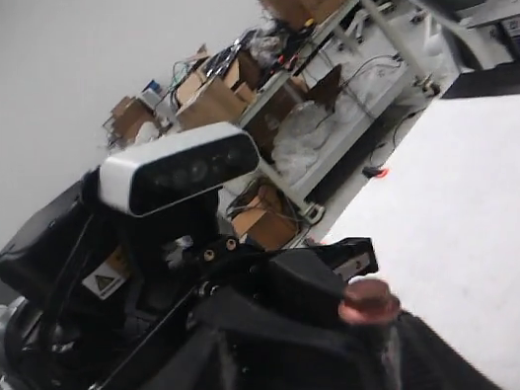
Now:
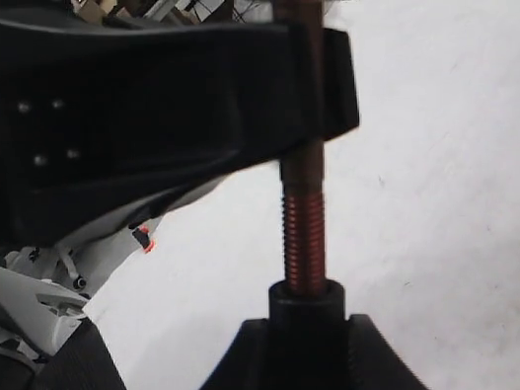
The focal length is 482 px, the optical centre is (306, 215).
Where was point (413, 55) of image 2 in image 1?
[501, 129]
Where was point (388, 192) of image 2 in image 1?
[470, 269]
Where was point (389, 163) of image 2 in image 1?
[472, 240]
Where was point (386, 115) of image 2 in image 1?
[471, 189]
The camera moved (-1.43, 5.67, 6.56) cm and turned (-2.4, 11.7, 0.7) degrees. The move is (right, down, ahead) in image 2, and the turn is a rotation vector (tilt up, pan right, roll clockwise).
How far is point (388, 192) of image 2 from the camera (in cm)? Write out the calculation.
Same point in image 1: (470, 269)
Lens distortion: small
Corrected for the turn = (470, 269) rotated by (2.4, -11.7, -0.7) degrees = (366, 245)
Parallax in y = 245 - 192 = 53 px
Pixels from centre = 245 - 215 = 30 px
Depth = (focal length × move down - pixels from centre × move ahead) / parallax = (482 × 5.67 - 30 × 6.56) / 53 = (2732.94 - 196.8) / 53 = 2536.14 / 53 = 47.9 cm
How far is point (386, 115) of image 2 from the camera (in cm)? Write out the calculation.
Same point in image 1: (471, 189)
Lens distortion: small
Corrected for the turn = (471, 189) rotated by (2.4, -11.7, -0.7) degrees = (367, 169)
Parallax in y = 169 - 115 = 54 px
Pixels from centre = 169 - 215 = -46 px
Depth = (focal length × move down - pixels from centre × move ahead) / parallax = (482 × 5.67 - (-46) × 6.56) / 54 = (2732.94 - (-301.76)) / 54 = 3034.7 / 54 = 56.2 cm
